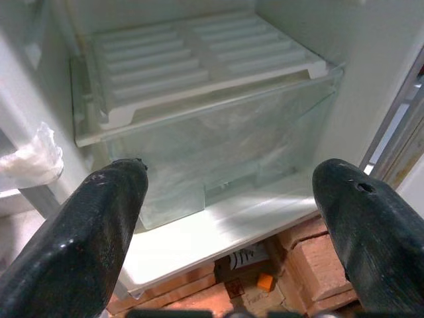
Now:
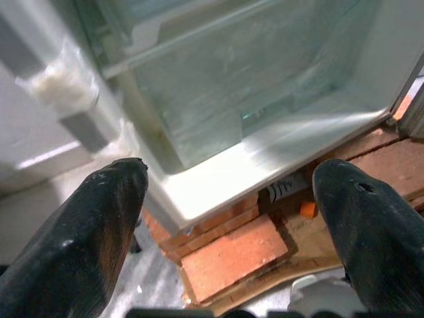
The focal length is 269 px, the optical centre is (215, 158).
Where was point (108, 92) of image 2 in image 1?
[78, 159]
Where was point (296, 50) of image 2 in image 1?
[259, 138]
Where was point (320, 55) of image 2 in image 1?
[282, 143]
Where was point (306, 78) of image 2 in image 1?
[269, 160]
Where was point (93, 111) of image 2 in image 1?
[54, 184]
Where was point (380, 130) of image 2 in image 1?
hidden
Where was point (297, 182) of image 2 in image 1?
[258, 252]
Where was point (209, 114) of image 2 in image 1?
[174, 183]
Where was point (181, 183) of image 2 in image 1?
[139, 244]
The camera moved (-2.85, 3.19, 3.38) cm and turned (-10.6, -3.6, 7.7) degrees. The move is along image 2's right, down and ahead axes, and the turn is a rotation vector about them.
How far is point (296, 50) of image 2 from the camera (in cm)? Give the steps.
Same point in image 1: (259, 138)
Lens distortion: small
Without the rotation = (259, 138) rotated by (10.6, 3.6, -7.7) degrees = (272, 79)
Shift in y = 79 − 50 = 29 px
Pixels from centre = 79 − 158 = -79 px
Depth = (focal length × move down − pixels from centre × move ahead) ÷ shift = (269 × 3.19 − (-79) × 3.38) ÷ 29 = (858.11 − (-267.02)) ÷ 29 = 1125.13 ÷ 29 = 38.8 cm
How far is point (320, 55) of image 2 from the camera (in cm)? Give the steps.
Same point in image 1: (282, 143)
Lens distortion: small
Without the rotation = (282, 143) rotated by (10.6, 3.6, -7.7) degrees = (296, 81)
Shift in y = 81 − 55 = 26 px
Pixels from centre = 81 − 158 = -77 px
Depth = (focal length × move down − pixels from centre × move ahead) ÷ shift = (269 × 3.19 − (-77) × 3.38) ÷ 26 = (858.11 − (-260.26)) ÷ 26 = 1118.37 ÷ 26 = 43.0 cm
